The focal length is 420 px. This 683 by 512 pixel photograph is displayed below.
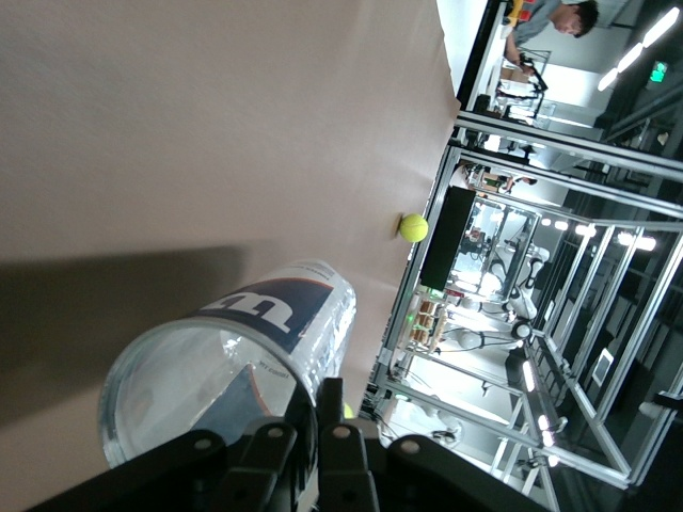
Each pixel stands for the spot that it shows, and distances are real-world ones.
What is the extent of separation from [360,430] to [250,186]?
0.220 metres

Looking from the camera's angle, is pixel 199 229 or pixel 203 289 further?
pixel 203 289

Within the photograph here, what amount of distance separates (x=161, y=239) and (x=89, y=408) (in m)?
0.098

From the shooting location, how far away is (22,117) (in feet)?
0.475

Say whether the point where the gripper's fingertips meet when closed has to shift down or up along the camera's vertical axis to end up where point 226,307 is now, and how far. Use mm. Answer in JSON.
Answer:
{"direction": "up", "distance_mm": 43}

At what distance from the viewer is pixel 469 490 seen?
93 millimetres

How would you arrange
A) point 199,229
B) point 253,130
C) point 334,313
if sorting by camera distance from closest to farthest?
point 334,313
point 199,229
point 253,130

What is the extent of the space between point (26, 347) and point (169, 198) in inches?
3.80

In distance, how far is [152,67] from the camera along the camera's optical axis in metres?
0.189

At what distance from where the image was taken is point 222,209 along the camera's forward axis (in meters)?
0.279

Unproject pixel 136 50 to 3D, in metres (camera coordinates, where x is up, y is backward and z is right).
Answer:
(0.091, -0.178, -0.091)

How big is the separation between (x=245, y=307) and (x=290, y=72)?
206 millimetres

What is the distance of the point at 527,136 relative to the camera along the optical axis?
50.90 inches

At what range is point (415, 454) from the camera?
106 millimetres

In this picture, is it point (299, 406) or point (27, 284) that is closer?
point (299, 406)

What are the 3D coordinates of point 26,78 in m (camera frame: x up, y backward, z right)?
(0.063, -0.142, -0.110)

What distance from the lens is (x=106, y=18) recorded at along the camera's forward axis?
0.161 meters

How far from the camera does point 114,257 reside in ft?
0.671

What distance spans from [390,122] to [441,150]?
2.279ft

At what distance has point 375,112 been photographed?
1.728ft

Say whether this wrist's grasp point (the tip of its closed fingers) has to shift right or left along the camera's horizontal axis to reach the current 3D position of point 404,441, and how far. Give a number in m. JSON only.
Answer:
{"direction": "right", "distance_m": 0.027}

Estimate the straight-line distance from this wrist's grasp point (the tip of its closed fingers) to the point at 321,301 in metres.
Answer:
0.073

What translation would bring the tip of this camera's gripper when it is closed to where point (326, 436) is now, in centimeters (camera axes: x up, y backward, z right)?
(1.2, 4.8, 0.5)

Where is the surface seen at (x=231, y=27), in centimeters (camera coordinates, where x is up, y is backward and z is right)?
(13.0, -22.9, -6.3)

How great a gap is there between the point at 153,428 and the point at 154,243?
9.9 centimetres

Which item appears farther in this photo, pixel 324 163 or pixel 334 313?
pixel 324 163

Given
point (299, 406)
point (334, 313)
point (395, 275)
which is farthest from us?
point (395, 275)
